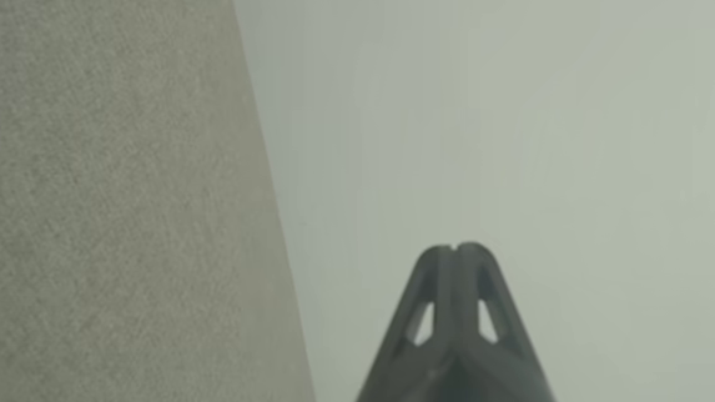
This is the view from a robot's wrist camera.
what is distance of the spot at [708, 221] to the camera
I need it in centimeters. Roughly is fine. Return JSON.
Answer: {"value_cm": 60}
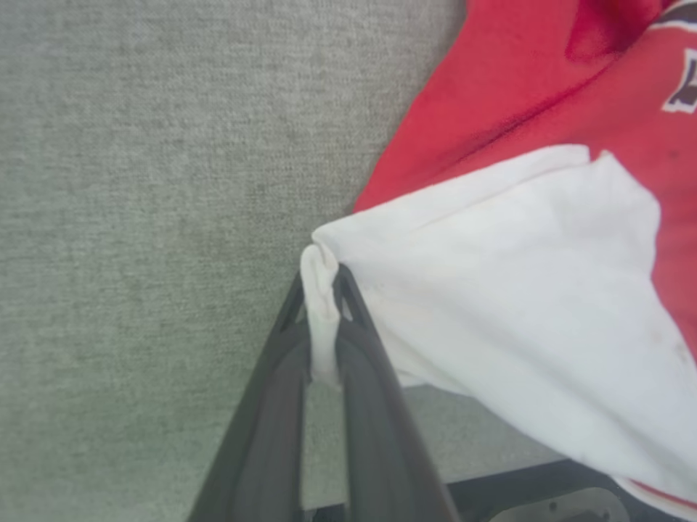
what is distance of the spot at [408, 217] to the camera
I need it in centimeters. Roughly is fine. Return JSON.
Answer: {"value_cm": 10}
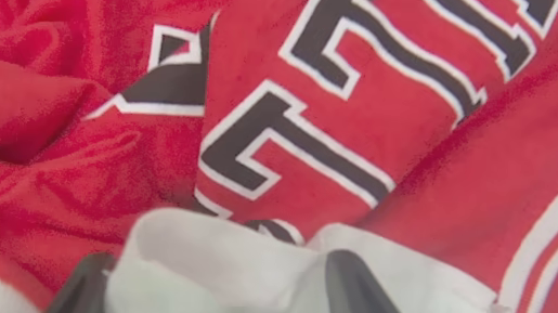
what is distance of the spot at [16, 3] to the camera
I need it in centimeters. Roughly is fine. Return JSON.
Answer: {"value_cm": 16}
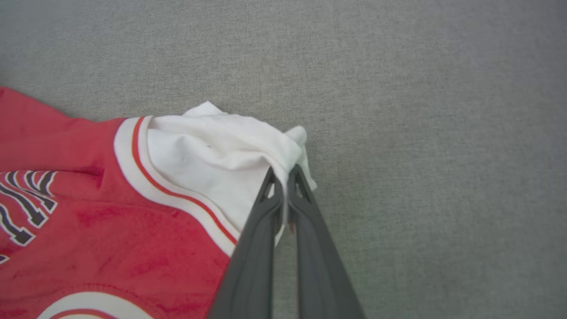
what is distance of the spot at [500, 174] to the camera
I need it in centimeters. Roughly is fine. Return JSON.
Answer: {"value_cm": 14}
